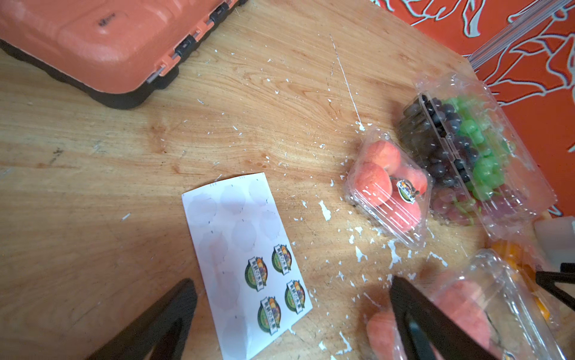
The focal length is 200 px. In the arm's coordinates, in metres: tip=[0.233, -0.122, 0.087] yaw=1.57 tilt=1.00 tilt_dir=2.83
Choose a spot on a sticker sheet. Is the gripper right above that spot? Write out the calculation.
Sticker sheet: pixel (237, 249)
Where the gripper would land: (250, 285)
Offset right in the image ≈ -0.014 m
Offset up in the image ≈ 0.025 m
Image right, in the arm's axes = (cos(yaw), sin(yaw)) = (cos(1.57), sin(1.57)) = (0.001, 1.000)
Image up, in the arm's axes = (-sin(yaw), cos(yaw)) = (-1.000, 0.001)
Move = offset right × image right + offset up × image up = -0.014 × (0.001, 1.000) + 0.025 × (-1.000, 0.001) = (-0.025, -0.014) m
New position = tip + move = (0.233, -0.122) + (-0.025, -0.014) = (0.208, -0.136) m
Distance to move = √((-0.025)² + (-0.014)²) = 0.029 m
Lined up (within 0.02 m)? 0.029 ≥ 0.02, so no
